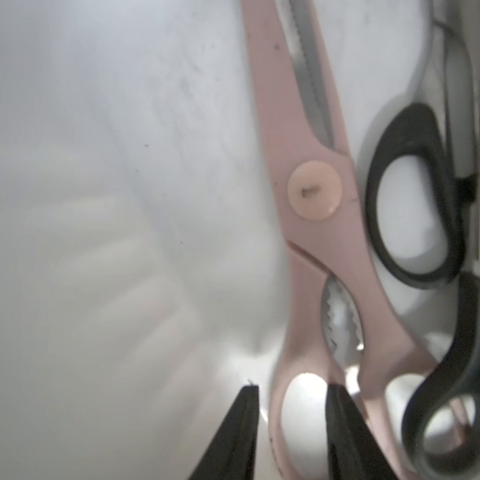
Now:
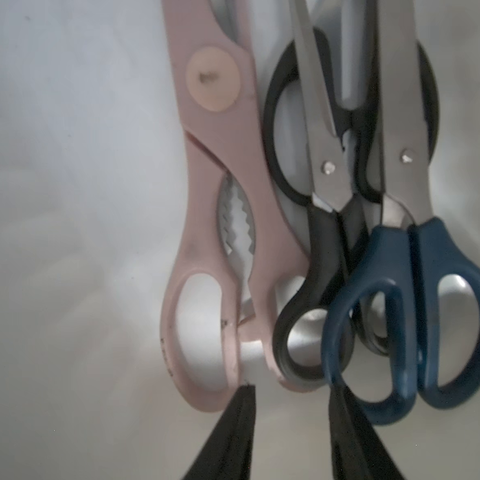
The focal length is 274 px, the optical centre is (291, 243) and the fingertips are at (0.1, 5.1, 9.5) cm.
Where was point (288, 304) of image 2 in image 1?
[423, 394]
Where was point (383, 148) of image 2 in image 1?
out of view
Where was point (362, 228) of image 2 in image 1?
out of view
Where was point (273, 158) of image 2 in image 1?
[380, 243]
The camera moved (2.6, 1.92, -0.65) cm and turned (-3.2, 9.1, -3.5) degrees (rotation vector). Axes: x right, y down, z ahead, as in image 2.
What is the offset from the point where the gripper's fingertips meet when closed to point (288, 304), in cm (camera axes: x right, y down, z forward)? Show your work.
Same point in image 1: (423, 394)
Lens distortion: small
Corrected for the turn = (423, 394) rotated by (3.2, -9.1, 3.5) degrees = (362, 373)
Shift in x = 362 - 288 = 74 px
Pixels from centre = 362 - 291 = 71 px
Depth = (focal length * move right - pixels from centre * move ahead) / shift = (274 * 2.6 - 71 * (-0.65)) / 74 = (712.4 - (-46.15)) / 74 = 758.55 / 74 = 10.3 cm
Right of the camera ~ -0.1 cm
Down from the camera ~ 2.1 cm
Offset = (right, down, depth) - fingertips = (-0.1, 2.1, 10.3) - (0.1, 5.1, 9.5) = (-0.2, -3.0, 0.8) cm
If I closed now, would that point be between the fingertips? no
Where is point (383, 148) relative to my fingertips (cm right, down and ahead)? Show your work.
Same point in image 1: out of view, so can't triangulate
Estimated depth ~ 8.9 cm
Right of the camera ~ 3.0 cm
Down from the camera ~ -2.9 cm
Offset = (right, down, depth) - fingertips = (3.0, -2.9, 8.9) - (0.1, 5.1, 9.5) = (2.9, -8.0, -0.6) cm
If I closed now, would that point be between the fingertips? no
